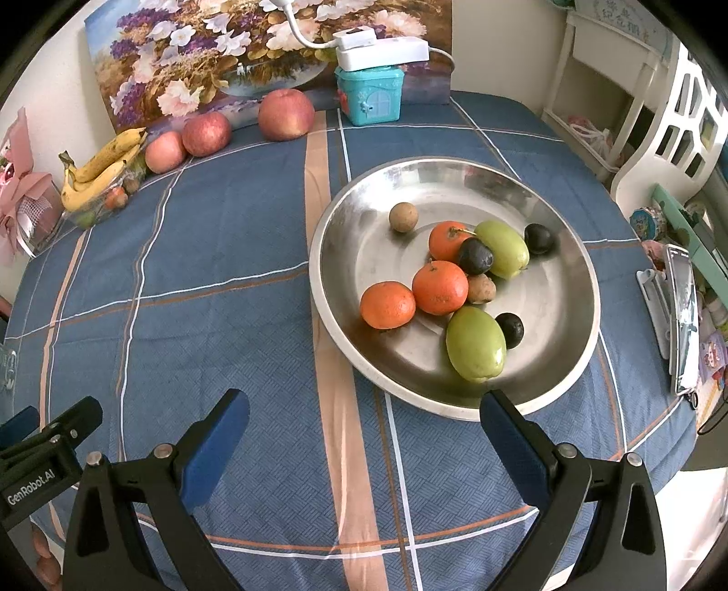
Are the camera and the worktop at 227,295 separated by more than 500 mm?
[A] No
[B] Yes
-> [A]
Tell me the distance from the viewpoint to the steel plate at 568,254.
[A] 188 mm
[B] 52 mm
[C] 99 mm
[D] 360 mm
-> [A]
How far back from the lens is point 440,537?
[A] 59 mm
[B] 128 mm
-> [B]
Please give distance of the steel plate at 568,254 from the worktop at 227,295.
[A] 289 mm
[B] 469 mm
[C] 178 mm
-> [A]
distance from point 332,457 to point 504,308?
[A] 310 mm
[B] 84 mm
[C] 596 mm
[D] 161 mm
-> [D]
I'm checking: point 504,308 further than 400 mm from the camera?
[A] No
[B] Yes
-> [A]
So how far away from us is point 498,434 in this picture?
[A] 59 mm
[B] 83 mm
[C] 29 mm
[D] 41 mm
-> [B]
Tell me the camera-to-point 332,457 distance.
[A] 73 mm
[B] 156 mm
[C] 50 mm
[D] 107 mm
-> [B]
